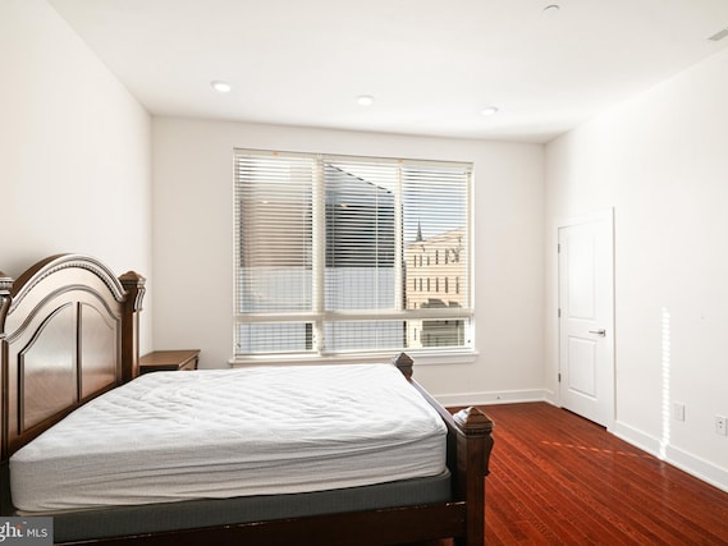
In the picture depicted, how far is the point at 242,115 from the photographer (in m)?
3.74

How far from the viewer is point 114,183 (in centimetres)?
303

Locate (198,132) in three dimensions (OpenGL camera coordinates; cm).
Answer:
(-156, 134, -384)

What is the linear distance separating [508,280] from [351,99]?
253 centimetres

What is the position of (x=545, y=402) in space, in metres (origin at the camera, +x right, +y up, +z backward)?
(2.01, -1.43, -4.39)

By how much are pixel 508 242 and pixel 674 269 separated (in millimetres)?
1698

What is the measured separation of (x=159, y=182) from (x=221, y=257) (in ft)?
2.94

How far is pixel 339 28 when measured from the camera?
7.97 feet

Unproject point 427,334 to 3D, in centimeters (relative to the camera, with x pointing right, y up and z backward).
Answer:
(70, -67, -435)

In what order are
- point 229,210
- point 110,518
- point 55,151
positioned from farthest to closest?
point 229,210, point 55,151, point 110,518

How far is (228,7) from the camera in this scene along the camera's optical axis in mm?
2244

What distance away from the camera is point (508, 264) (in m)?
4.42

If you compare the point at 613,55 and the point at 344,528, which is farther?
the point at 613,55

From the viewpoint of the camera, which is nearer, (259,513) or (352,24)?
(259,513)

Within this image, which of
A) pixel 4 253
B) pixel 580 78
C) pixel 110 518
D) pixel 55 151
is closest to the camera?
pixel 110 518

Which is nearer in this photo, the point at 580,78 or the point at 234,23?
the point at 234,23

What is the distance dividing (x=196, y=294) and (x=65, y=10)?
7.49 feet

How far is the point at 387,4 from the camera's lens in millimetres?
2200

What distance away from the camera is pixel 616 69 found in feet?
9.36

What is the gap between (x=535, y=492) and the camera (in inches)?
99.1

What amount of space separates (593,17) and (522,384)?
3.49 m

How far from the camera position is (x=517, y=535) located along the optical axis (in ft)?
6.90

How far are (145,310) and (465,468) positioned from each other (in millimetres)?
3076
